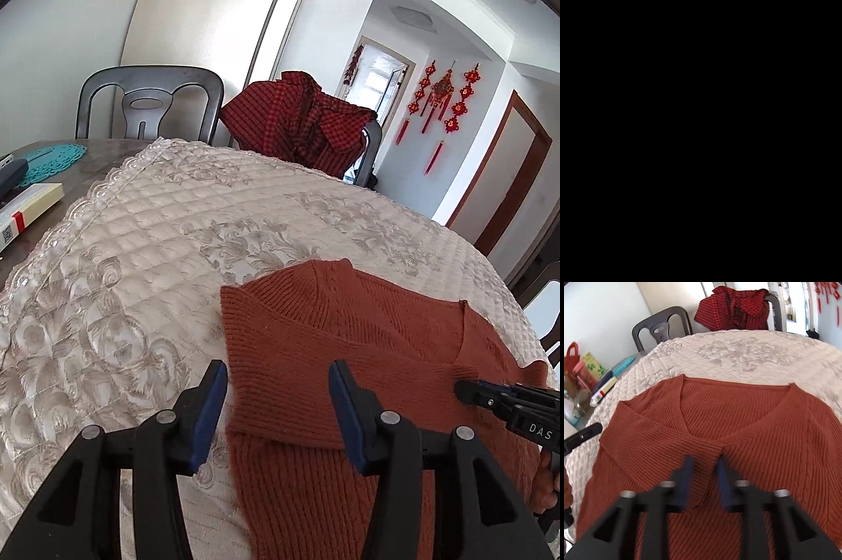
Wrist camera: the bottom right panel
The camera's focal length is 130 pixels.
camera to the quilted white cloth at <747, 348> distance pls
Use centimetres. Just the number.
26.6

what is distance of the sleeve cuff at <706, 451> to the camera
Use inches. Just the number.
4.8

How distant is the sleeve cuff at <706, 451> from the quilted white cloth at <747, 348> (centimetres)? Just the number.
26.7

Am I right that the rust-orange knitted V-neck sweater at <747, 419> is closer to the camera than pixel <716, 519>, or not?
No

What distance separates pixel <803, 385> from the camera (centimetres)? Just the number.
15.7

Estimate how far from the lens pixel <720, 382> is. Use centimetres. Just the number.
19.6

